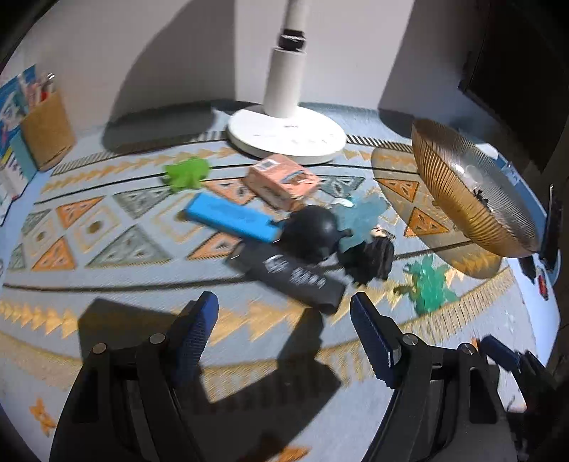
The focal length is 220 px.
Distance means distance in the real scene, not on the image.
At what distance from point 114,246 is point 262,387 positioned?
15.9 centimetres

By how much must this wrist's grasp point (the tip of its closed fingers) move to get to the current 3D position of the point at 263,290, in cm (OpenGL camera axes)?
(-1.3, -0.1, -1.6)

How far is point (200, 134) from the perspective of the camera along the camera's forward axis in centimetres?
25.4

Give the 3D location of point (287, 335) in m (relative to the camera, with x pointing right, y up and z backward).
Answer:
(0.003, -0.063, -0.130)

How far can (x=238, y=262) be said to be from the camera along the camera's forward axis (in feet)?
0.478

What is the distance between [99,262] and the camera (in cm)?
13.5

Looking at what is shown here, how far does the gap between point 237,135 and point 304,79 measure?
178 millimetres

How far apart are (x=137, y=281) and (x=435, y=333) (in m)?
0.240

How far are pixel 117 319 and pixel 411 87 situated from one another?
55.2 centimetres

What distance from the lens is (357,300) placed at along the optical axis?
0.105 metres

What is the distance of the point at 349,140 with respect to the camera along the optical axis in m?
0.291

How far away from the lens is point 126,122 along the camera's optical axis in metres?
0.262

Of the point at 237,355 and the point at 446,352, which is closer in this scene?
the point at 446,352

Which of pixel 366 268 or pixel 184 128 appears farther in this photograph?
pixel 184 128

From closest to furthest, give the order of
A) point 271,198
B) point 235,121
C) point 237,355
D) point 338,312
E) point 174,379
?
point 174,379, point 237,355, point 338,312, point 271,198, point 235,121

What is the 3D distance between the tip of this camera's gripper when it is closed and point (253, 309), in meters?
0.024

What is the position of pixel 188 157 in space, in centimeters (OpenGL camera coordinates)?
(-10.7, 9.2, -22.3)

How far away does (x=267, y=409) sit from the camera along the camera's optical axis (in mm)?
99

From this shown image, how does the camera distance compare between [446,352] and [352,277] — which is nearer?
[446,352]

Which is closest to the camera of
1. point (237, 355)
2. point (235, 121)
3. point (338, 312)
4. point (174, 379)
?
point (174, 379)

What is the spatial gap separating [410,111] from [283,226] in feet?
1.389

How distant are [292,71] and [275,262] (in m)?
0.234

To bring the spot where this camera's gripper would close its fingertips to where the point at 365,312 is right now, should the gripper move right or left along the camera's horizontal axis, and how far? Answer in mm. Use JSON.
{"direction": "right", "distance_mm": 40}

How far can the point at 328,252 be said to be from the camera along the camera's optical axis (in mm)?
144

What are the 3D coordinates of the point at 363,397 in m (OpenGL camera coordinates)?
(0.053, -0.104, -0.107)

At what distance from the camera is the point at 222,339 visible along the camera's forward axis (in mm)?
122

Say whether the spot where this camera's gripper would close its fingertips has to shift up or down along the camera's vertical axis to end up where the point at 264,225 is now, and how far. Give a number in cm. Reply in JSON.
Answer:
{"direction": "up", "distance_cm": 4.3}
